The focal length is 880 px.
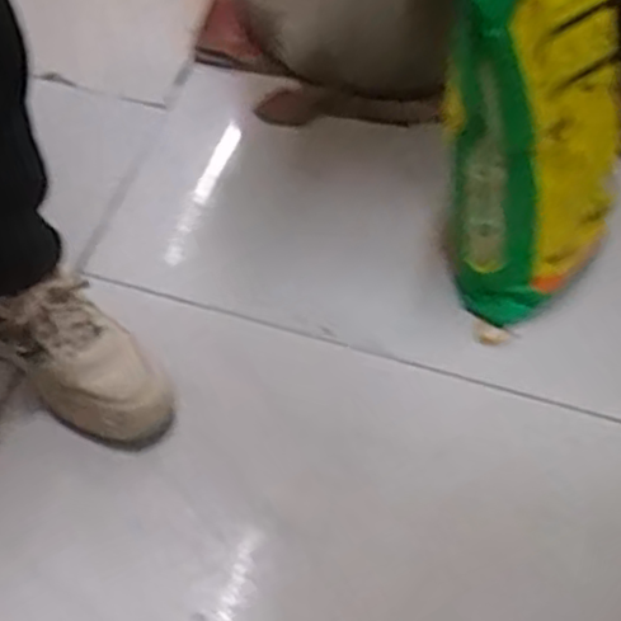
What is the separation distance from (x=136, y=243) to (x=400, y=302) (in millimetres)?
307

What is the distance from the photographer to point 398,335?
3.132 ft

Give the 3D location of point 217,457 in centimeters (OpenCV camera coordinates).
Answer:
(-9.0, 14.3, 83.8)

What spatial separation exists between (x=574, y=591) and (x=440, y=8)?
59.2cm

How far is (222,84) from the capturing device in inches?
44.01

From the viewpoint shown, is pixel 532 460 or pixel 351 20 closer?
pixel 532 460

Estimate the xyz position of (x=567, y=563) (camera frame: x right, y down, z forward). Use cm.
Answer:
(23.4, 23.3, 82.4)

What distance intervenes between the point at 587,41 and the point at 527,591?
0.513m

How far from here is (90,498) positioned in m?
0.786

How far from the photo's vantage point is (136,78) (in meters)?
1.117

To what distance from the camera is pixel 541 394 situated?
3.037 ft

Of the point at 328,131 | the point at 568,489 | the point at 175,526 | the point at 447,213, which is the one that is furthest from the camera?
the point at 328,131

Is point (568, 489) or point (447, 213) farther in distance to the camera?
point (447, 213)

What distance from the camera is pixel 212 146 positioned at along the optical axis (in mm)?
1076

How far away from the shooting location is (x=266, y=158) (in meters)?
1.075

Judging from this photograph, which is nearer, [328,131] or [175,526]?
[175,526]

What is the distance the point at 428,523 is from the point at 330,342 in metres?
0.216

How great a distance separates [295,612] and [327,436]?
18.4cm

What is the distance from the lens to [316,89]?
43.05 inches

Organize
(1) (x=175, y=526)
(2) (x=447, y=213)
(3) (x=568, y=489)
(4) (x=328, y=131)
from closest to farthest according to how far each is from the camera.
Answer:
(1) (x=175, y=526) → (3) (x=568, y=489) → (2) (x=447, y=213) → (4) (x=328, y=131)

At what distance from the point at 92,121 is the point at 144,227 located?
168mm

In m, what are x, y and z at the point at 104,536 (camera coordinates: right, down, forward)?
(-0.186, 0.205, 0.771)

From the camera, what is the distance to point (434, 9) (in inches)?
37.12
